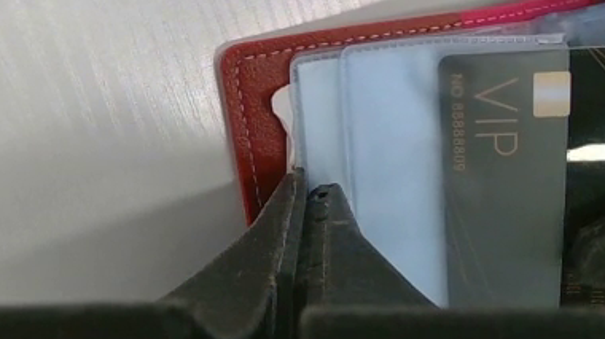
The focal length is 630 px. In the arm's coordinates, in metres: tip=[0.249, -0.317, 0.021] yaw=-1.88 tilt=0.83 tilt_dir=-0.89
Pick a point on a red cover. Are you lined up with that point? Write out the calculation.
Red cover: pixel (253, 67)
Where the gripper would land if lowered straight down: (304, 189)
Gap right in the picture ≈ -0.013 m
Gap up in the picture ≈ 0.031 m
Picture right, in the arm's axes = (cos(yaw), sin(yaw)) = (cos(-1.88), sin(-1.88)) = (-0.304, -0.953)
Picture up, in the arm's axes = (-sin(yaw), cos(yaw)) = (0.953, -0.304)
Move = gap right * picture right + gap up * picture up = -0.013 * (-0.304, -0.953) + 0.031 * (0.953, -0.304) = (0.033, 0.003) m
Target = tip + move = (0.249, -0.317) + (0.033, 0.003) = (0.282, -0.314) m
Distance to move = sqrt(0.033^2 + 0.003^2) = 0.033 m
Lined up (within 0.02 m)? 0.033 >= 0.02, so no
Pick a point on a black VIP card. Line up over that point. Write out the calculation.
Black VIP card: pixel (505, 102)
Where the gripper would land if lowered straight down: (304, 189)
Gap right in the picture ≈ 0.039 m
Gap up in the picture ≈ 0.023 m
Picture right, in the arm's axes = (cos(yaw), sin(yaw)) = (cos(-1.88), sin(-1.88)) = (-0.304, -0.953)
Picture up, in the arm's axes = (-sin(yaw), cos(yaw)) = (0.953, -0.304)
Move = gap right * picture right + gap up * picture up = 0.039 * (-0.304, -0.953) + 0.023 * (0.953, -0.304) = (0.010, -0.044) m
Target = tip + move = (0.249, -0.317) + (0.010, -0.044) = (0.259, -0.361) m
Distance to move = sqrt(0.010^2 + (-0.044)^2) = 0.045 m
Lined up already (within 0.02 m)? 0.045 >= 0.02, so no
